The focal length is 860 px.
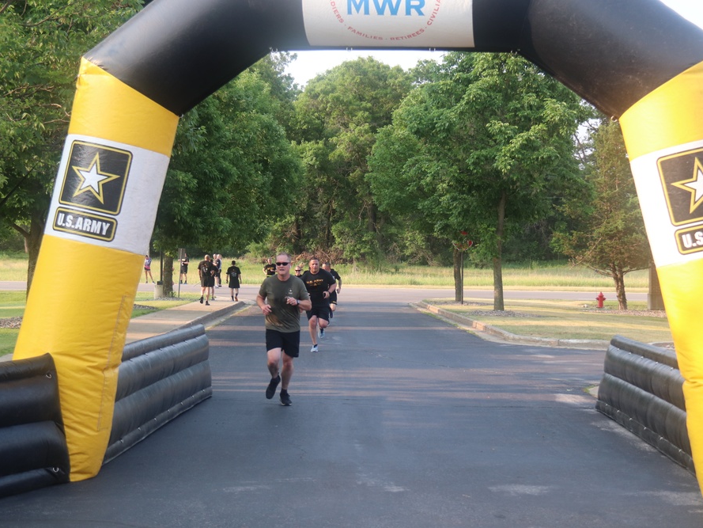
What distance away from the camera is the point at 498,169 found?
90.9 feet

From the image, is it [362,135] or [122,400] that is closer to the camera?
[122,400]

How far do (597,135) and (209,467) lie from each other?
30.8 m

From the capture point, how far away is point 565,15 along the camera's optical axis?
7.27 meters

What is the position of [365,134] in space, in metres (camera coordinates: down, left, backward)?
(-10.62, -1.16, -70.08)

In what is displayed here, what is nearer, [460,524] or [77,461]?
[460,524]

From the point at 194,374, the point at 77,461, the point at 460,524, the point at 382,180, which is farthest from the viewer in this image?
the point at 382,180

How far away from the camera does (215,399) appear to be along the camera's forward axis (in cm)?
1130

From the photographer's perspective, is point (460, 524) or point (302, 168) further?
point (302, 168)

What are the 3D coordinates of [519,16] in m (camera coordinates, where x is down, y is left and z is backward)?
(-2.17, -1.48, -7.53)

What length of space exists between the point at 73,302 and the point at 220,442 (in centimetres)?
219

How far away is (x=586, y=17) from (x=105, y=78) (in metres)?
4.17

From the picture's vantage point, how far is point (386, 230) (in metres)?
74.6

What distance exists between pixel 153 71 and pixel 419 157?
23803mm

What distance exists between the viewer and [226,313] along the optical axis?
96.6ft

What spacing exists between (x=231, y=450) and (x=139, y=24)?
401 cm

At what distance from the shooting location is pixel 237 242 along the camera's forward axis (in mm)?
36353

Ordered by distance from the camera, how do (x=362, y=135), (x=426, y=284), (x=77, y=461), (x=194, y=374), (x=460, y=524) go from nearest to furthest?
(x=460, y=524)
(x=77, y=461)
(x=194, y=374)
(x=426, y=284)
(x=362, y=135)

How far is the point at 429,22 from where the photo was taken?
7587mm

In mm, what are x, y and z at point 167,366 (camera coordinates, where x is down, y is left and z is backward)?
(1164, 2087, -9664)

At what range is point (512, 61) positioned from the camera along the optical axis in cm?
2706

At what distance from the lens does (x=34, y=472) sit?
6.69 metres

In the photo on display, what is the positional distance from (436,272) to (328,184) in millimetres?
13011
